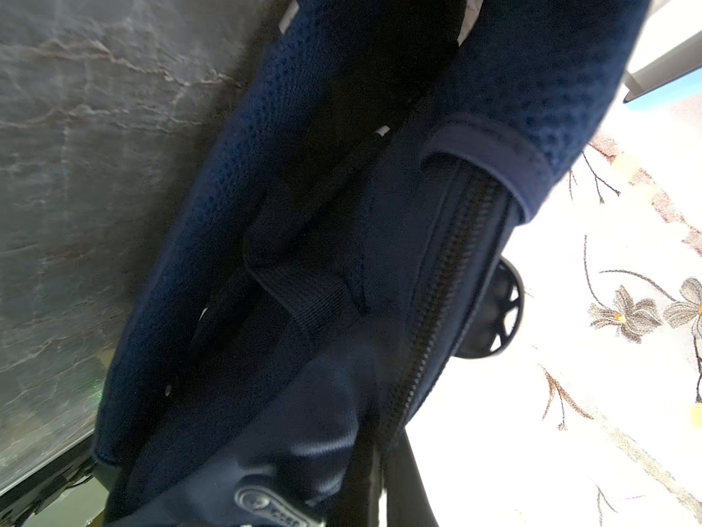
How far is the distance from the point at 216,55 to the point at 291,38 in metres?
0.034

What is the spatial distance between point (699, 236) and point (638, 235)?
0.077 meters

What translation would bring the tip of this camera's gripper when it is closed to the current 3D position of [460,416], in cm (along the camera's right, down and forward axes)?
(20.7, 23.1, 46.8)

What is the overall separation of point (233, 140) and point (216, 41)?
3.1 centimetres

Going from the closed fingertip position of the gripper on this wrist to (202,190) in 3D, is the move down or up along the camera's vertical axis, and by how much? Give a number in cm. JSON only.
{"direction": "up", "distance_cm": 7.2}

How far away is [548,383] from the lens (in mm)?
491

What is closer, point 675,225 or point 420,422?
point 675,225

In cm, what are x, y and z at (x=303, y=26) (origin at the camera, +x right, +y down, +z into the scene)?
(-1.3, -6.1, 8.2)

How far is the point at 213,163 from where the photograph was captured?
98 millimetres

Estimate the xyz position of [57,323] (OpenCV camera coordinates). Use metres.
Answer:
(-0.142, 0.027, 0.160)

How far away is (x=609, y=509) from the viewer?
0.489 metres

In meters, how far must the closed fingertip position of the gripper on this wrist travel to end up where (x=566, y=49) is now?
0.101

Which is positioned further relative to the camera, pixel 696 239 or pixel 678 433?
pixel 678 433

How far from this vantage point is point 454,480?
23.32 inches

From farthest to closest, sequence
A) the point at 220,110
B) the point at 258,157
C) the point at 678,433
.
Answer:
the point at 678,433, the point at 220,110, the point at 258,157

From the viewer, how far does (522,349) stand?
49.8 centimetres

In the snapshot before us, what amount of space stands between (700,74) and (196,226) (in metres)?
0.315

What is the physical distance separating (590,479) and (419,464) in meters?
0.314

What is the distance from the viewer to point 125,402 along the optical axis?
0.128 metres

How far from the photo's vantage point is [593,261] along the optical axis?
1.425 feet

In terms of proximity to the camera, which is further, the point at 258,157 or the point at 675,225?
the point at 675,225

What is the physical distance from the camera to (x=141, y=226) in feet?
0.479

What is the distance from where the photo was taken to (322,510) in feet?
0.328

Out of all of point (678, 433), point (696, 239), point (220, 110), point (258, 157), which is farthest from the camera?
point (678, 433)

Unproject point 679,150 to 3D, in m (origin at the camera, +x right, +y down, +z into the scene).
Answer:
(0.474, -0.153, 0.375)

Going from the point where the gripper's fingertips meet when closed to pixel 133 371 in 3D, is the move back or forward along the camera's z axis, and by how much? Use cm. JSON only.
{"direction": "forward", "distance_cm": 2.7}

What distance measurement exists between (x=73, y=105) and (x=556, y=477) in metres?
0.752
